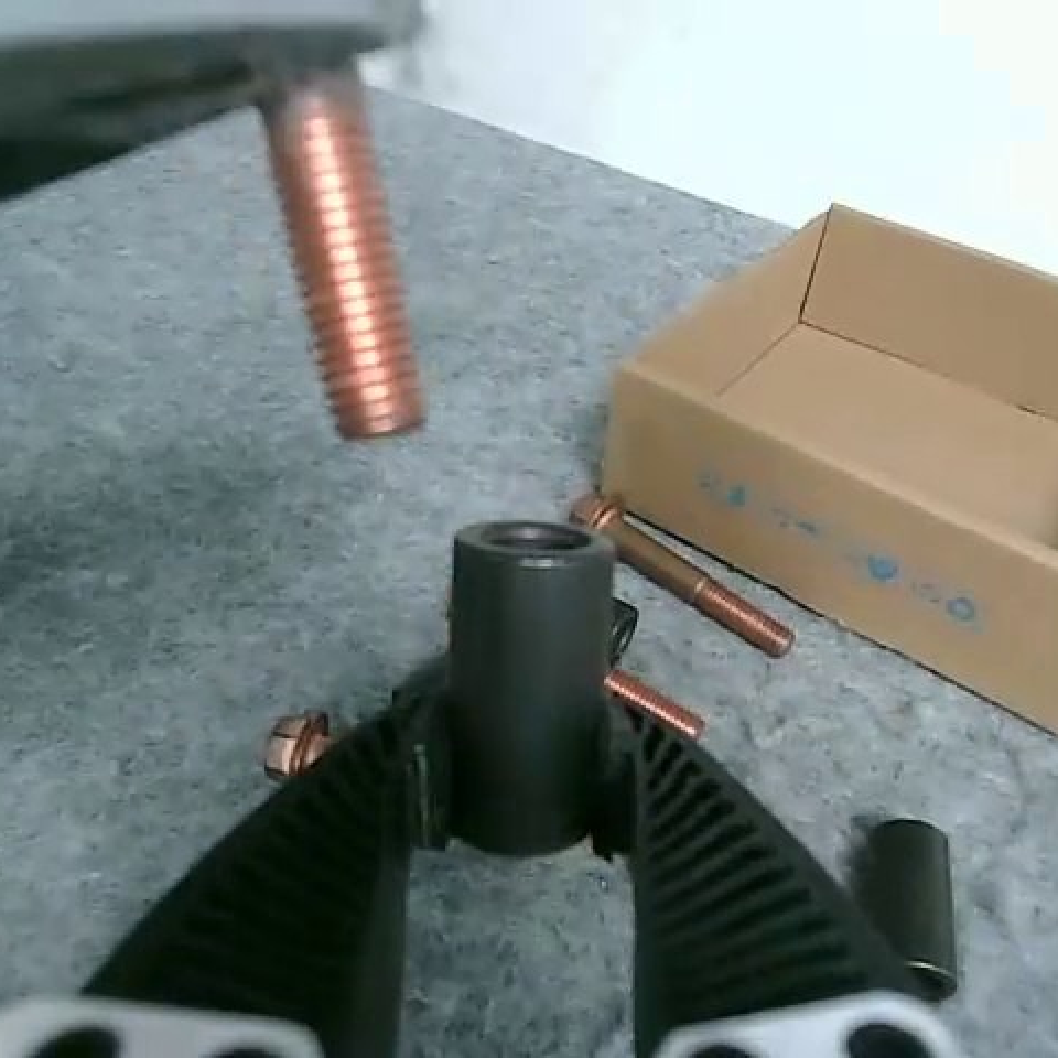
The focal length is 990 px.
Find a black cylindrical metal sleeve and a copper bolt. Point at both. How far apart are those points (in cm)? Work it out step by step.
Black cylindrical metal sleeve: at (530, 622), depth ≈ 11.1 cm
Copper bolt: at (699, 585), depth ≈ 28.2 cm
Offset in the image plane ≈ 4.0 cm
Depth offset = 28.2 - 11.1 = 17.1 cm
Distance = √(offset in the image plane² + depth offset²) = √(4.0² + 17.1²) = 17.6 cm
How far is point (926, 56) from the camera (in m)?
0.402
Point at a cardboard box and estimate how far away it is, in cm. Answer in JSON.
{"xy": [944, 441], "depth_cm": 34.9}
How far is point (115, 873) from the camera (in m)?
0.217
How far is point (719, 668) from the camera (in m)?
0.270
